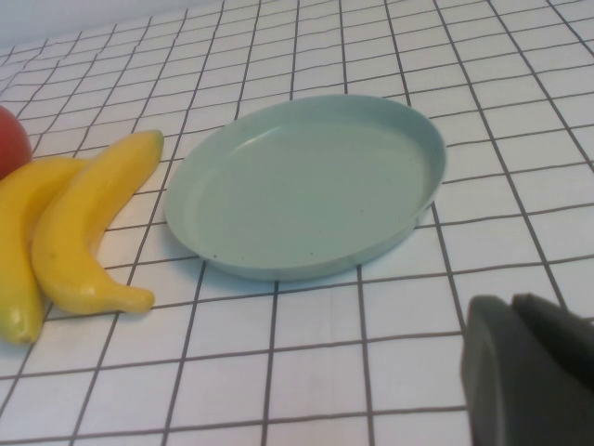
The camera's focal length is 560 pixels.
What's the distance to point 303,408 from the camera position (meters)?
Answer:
0.28 m
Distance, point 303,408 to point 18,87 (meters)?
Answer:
0.59 m
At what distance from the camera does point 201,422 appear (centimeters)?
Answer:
28 cm
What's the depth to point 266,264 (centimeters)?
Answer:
35 cm
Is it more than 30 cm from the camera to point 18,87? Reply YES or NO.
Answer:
YES
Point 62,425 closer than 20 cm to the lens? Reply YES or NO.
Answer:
NO
